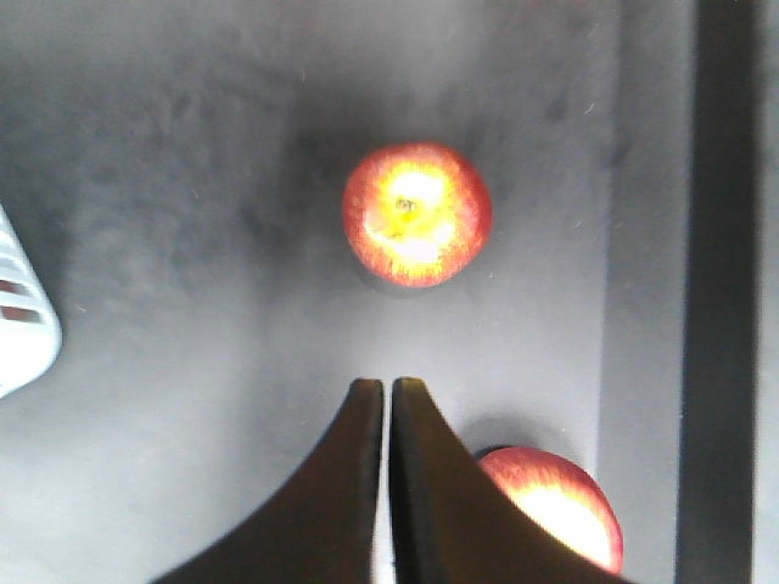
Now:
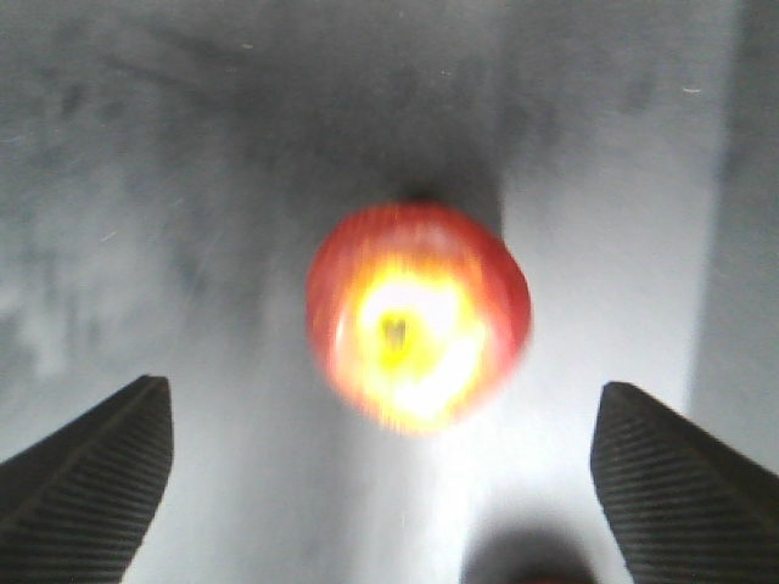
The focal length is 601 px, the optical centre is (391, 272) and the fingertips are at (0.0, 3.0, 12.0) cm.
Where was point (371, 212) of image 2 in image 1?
[389, 146]
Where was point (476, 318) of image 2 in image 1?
[458, 199]
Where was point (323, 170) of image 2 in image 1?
[349, 153]
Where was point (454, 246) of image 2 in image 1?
[442, 157]
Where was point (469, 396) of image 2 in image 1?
[454, 250]
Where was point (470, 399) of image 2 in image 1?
[454, 256]
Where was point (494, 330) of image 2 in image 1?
[469, 210]
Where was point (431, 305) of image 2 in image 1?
[429, 190]
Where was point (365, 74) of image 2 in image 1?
[380, 96]
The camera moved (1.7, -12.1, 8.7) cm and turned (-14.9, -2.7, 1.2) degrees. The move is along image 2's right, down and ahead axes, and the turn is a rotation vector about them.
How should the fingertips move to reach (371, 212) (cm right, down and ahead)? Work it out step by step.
Match in image 1: (389, 146)
Lens distortion: small
Corrected for the turn = (389, 146) rotated by (14.9, 2.7, -1.2) degrees = (414, -31)
Shift in y = -31 - 212 = -243 px
Pixels from centre = -31 - 272 = -303 px
Depth = (focal length · move down - pixels from centre · move ahead) / shift = (601 · (-12.1) - (-303) · 8.7) / (-243) = (-7272.1 - (-2636.1)) / (-243) = -4636 / (-243) = 19.1 cm
Right of the camera = (x - centre x) · depth / focal length = (371 - 391) · 19.1 / 601 = -0.6 cm
Down from the camera = (y - centre y) · depth / focal length = (212 - 272) · 19.1 / 601 = -1.9 cm
Offset = (right, down, depth) - fingertips = (-0.6, -1.9, 19.1) - (0.0, 3.0, 12.0) = (-0.6, -4.9, 7.1) cm
Would closing now pinch that exact spot? no
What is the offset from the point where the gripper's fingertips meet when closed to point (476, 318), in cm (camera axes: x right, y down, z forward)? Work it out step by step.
Match in image 1: (458, 199)
Lens distortion: small
Corrected for the turn = (458, 199) rotated by (14.9, 2.7, -1.2) degrees = (489, 28)
Shift in y = 28 - 318 = -290 px
Pixels from centre = 28 - 272 = -244 px
Depth = (focal length · move down - pixels from centre · move ahead) / shift = (601 · (-12.1) - (-244) · 8.7) / (-290) = (-7272.1 - (-2122.8)) / (-290) = -5149.3 / (-290) = 17.8 cm
Right of the camera = (x - centre x) · depth / focal length = (476 - 391) · 17.8 / 601 = 2.5 cm
Down from the camera = (y - centre y) · depth / focal length = (318 - 272) · 17.8 / 601 = 1.4 cm
Offset = (right, down, depth) - fingertips = (2.5, 1.4, 17.8) - (0.0, 3.0, 12.0) = (2.5, -1.6, 5.8) cm
Would closing now pinch that exact spot? no
